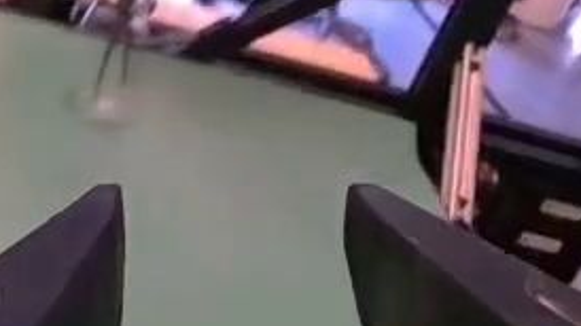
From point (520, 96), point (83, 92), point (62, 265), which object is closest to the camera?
point (62, 265)

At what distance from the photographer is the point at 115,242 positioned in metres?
0.092

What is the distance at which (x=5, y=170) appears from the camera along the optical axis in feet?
1.318

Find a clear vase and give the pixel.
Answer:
(113,49)

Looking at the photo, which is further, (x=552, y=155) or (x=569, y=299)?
(x=552, y=155)

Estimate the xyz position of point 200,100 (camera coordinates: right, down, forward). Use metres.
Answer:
(-0.074, -0.051, 0.554)

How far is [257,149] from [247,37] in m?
0.114

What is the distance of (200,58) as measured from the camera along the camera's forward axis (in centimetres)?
59.8

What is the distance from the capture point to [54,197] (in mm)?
401

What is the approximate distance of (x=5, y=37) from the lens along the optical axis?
515 millimetres

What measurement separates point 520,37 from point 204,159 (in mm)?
4124

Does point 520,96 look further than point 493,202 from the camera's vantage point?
Yes

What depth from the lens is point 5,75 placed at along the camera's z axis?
0.476m

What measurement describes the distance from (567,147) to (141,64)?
0.437 meters

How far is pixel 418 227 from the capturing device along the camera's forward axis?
9.2 centimetres

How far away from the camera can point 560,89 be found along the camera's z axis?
3.750 meters

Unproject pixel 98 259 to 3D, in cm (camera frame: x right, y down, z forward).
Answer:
(-2.3, 1.2, 8.2)

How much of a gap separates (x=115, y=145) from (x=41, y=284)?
0.408m
